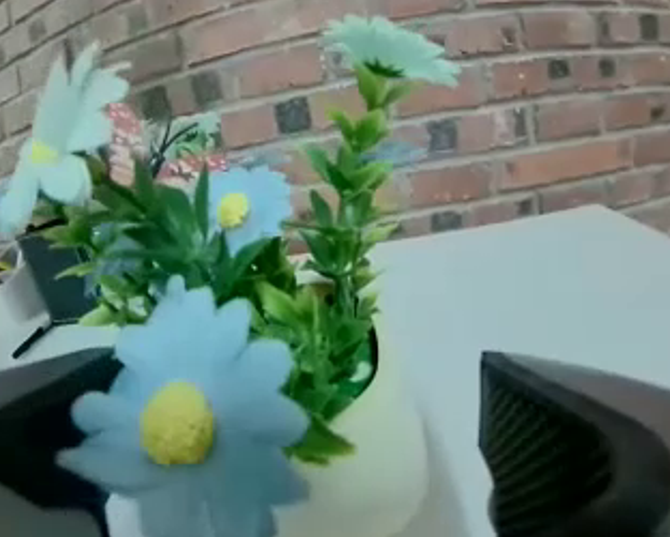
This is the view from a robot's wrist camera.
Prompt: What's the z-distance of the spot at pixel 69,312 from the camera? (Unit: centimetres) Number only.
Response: 31.4

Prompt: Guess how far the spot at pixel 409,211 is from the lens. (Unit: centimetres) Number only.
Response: 40.8

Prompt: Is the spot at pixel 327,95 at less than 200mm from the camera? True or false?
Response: False.

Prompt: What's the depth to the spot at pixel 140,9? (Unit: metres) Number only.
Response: 0.288

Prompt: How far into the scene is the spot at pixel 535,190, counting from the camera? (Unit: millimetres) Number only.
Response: 392

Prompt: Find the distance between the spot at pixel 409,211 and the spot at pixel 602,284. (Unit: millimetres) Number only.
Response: 234

